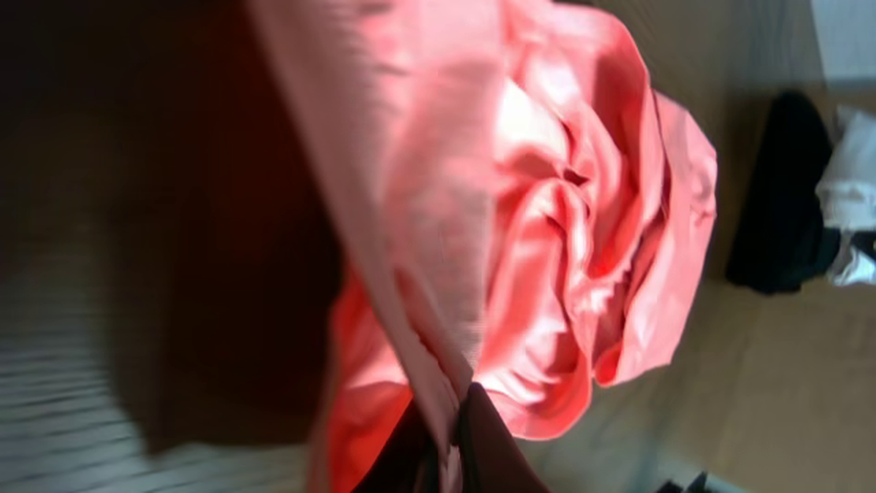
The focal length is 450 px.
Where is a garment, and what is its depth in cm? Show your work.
Location: (786, 248)
Endpoints: (772, 293), (821, 119)
Size in pixels = sqrt((821 - 772)^2 + (293 - 119)^2) = 181 px
Actual size ≈ 24.3 cm
Distance = focal length * actual size / size in pixels = 450 * 24.3 / 181 = 60.4 cm
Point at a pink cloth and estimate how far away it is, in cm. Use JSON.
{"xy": [515, 171], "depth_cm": 22.6}
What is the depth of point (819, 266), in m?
0.604
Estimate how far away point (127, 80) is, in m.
0.114
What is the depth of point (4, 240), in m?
0.104
